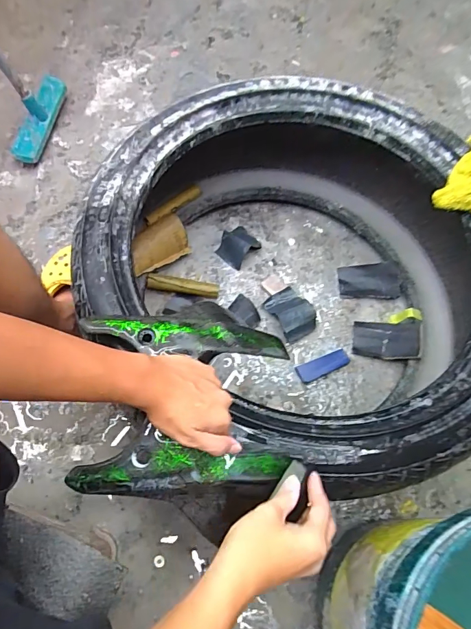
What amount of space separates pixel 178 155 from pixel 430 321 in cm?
59.4

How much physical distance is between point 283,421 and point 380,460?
4.58 inches

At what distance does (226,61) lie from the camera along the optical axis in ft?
3.789

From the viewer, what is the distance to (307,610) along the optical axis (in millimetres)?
606

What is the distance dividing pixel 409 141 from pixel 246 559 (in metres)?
0.673

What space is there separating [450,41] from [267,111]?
882 mm

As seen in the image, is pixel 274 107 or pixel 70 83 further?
pixel 70 83

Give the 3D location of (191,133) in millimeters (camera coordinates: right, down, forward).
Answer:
(-81, -287, 675)

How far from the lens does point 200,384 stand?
1.332ft

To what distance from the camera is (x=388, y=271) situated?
2.835ft

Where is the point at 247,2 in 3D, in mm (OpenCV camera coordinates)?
(14, -888, 1252)

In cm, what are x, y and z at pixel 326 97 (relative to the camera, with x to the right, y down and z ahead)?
(14.0, -35.7, 73.5)

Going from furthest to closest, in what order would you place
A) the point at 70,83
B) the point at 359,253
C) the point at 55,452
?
the point at 70,83 → the point at 359,253 → the point at 55,452

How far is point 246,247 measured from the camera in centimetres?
83.3

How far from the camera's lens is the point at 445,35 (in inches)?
51.08

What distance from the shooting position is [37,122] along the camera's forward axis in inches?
35.60

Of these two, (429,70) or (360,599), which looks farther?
(429,70)

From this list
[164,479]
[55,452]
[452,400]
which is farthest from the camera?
[55,452]

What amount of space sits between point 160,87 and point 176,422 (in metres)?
0.994

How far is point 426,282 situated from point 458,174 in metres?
0.279

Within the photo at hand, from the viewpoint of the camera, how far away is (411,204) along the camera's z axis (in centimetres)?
87.9

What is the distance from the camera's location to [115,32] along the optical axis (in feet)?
3.731

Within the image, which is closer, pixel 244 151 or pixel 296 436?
pixel 296 436
